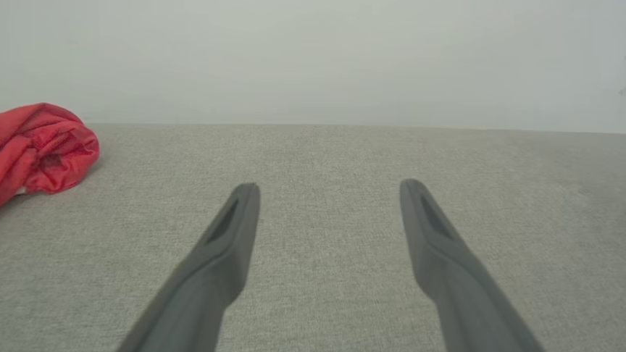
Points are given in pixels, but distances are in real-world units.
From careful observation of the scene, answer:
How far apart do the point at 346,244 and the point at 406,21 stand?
0.461m

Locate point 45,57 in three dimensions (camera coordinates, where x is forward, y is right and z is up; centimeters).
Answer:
(57.8, -42.0, 18.7)

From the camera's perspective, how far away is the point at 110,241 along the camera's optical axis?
264 mm

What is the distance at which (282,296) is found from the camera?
9.06 inches

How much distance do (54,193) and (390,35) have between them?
514 millimetres

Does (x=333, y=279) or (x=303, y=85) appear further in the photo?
(x=303, y=85)

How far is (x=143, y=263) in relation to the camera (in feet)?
0.816

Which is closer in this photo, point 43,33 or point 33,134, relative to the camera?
point 33,134

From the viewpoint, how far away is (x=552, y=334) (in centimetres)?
21.1

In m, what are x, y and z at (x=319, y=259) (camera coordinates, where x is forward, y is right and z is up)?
(0.255, 0.005, -0.059)

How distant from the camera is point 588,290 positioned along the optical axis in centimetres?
23.9

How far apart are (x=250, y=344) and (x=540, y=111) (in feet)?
2.434

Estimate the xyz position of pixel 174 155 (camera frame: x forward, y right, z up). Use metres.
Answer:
(0.373, -0.139, 0.021)

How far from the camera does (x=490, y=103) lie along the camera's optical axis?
67.4 cm

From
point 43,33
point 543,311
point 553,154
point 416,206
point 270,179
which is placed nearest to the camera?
point 416,206

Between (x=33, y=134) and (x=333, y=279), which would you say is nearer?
(x=333, y=279)

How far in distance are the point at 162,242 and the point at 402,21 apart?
20.10 inches

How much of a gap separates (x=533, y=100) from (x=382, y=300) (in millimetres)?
648

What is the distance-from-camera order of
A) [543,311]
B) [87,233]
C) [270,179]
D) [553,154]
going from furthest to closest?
[553,154] → [270,179] → [87,233] → [543,311]

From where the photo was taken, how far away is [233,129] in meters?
0.447

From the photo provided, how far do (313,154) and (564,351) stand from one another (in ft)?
0.893

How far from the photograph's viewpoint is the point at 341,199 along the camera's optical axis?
0.314 meters

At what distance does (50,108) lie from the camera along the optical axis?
0.329 m
